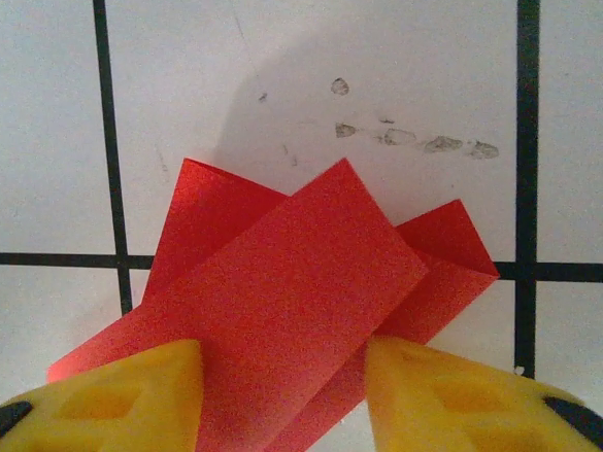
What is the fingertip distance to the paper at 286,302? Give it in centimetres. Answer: about 1.8 cm
